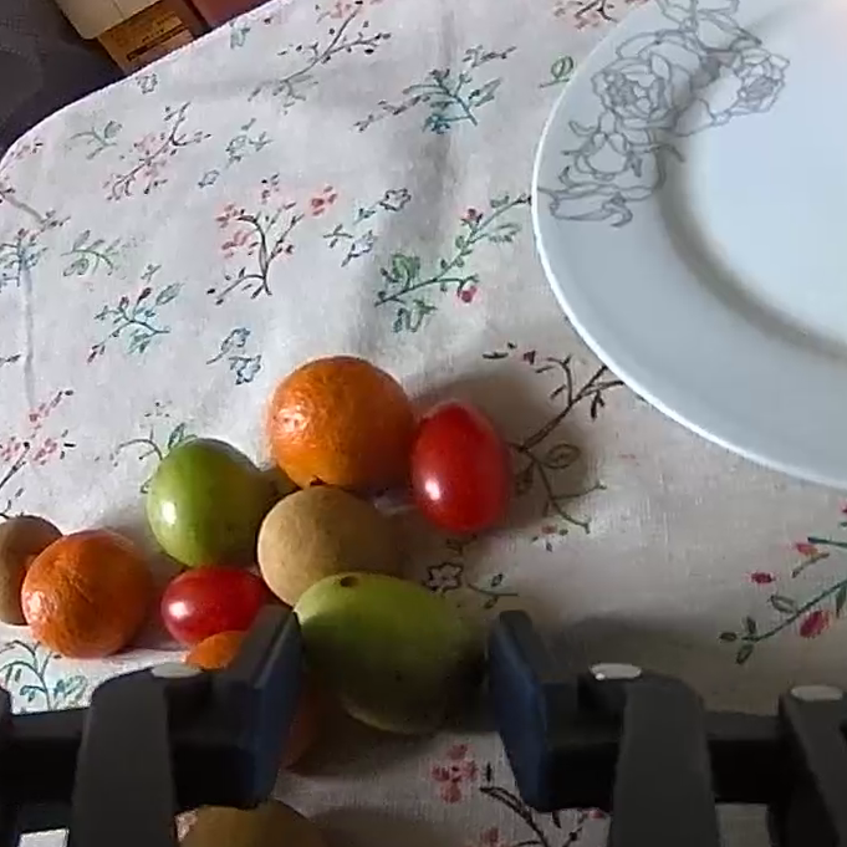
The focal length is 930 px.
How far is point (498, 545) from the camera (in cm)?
18.9
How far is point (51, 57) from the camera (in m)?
0.559
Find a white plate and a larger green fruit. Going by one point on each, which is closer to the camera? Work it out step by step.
White plate: pixel (724, 158), depth ≈ 21.6 cm
Larger green fruit: pixel (392, 652), depth ≈ 14.4 cm
Depths: 14.4 < 21.6
Closer to the camera: larger green fruit
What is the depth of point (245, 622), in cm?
19.4
